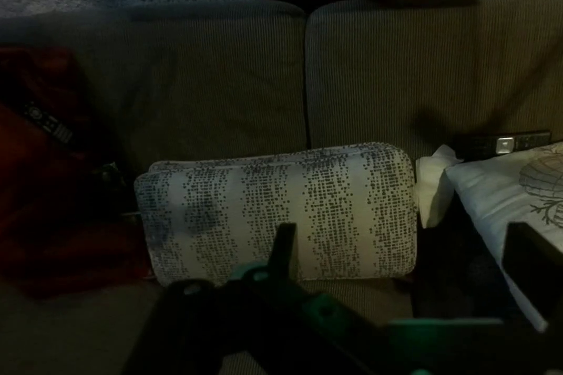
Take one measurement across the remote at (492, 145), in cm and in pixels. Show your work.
Actual span: about 19.8 cm
Edges: (453, 148), (549, 143)
Apparent span = sqrt((549 - 453)^2 + (148 - 143)^2) = 96 px
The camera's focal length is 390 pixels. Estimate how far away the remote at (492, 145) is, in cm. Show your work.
Depth = focal length * actual span / apparent span = 390 * 19.8 / 96 = 80.4 cm
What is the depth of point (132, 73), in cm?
84.9
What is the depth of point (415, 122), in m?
0.831
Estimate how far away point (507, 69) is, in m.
0.784
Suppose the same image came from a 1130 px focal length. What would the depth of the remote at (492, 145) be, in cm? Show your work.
Depth = focal length * actual span / apparent span = 1130 * 19.8 / 96 = 233.1 cm
